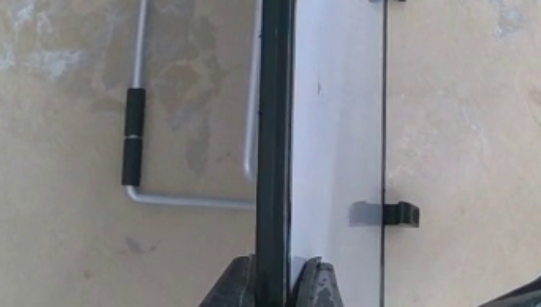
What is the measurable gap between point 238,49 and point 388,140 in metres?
0.112

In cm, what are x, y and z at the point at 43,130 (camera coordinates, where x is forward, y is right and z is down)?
(37.3, -12.1, -1.2)

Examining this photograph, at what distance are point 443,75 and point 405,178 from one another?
0.253ft

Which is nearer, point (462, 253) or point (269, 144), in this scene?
point (269, 144)

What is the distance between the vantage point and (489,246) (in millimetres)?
450

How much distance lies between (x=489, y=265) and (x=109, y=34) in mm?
283

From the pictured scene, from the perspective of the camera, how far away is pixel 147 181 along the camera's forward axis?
38.6cm

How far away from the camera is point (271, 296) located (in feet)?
0.387

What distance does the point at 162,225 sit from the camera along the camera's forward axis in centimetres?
38.6

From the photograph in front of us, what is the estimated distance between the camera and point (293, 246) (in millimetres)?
123

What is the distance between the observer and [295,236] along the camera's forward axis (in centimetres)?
12.2

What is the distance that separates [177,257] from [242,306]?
0.278 m

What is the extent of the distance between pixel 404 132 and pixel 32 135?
22.5cm

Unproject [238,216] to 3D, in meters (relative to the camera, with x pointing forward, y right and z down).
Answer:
(0.400, -0.018, 0.037)

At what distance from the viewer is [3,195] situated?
0.363m

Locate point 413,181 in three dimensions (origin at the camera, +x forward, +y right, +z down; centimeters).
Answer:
(43.8, 9.4, 1.8)

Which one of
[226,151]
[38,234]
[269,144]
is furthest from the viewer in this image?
[226,151]

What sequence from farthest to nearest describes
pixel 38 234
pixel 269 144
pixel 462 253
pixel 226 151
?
pixel 462 253 > pixel 226 151 > pixel 38 234 > pixel 269 144

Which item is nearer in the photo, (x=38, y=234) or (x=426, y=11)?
(x=38, y=234)

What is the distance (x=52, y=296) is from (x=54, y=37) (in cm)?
14.0

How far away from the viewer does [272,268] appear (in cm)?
11.8

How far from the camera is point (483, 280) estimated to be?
0.446 meters
